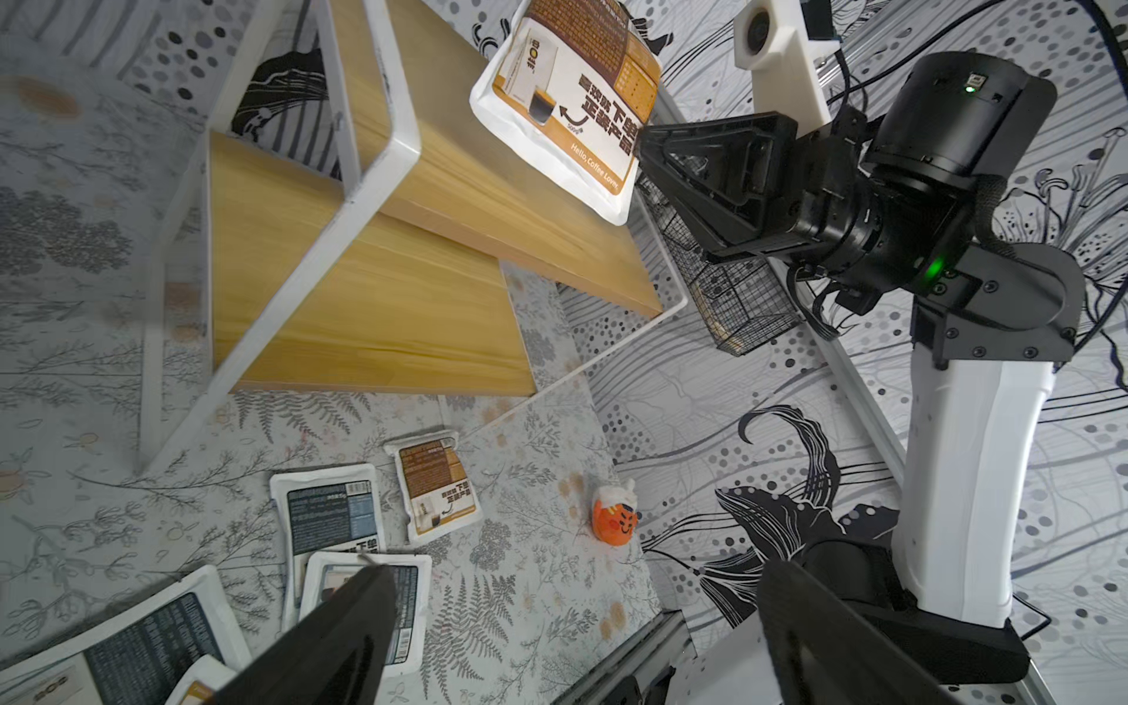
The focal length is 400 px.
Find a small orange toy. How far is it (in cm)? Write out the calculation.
Pixel: (617, 517)
Edges: (592, 519), (635, 510)
Size in the image = sqrt((635 - 592)^2 + (519 - 510)^2) = 44 px
True size: about 7.5 cm
Depth = focal length * true size / size in the image = 400 * 7.5 / 44 = 68.2 cm
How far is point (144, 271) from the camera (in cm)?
36.9
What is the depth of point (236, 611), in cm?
31.6
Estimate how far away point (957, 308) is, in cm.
23.4
